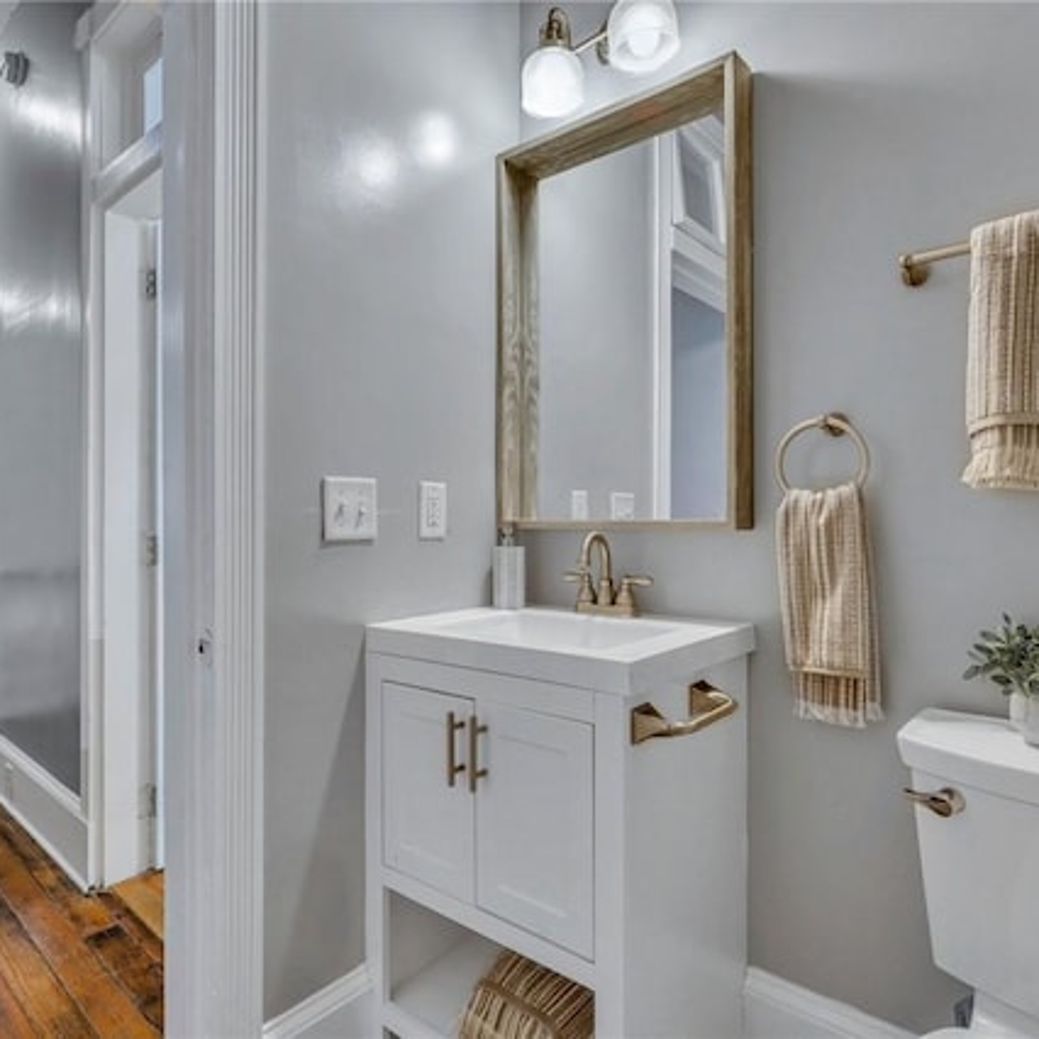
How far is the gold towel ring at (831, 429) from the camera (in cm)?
125.8
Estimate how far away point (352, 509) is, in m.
1.339
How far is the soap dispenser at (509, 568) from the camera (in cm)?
159.4
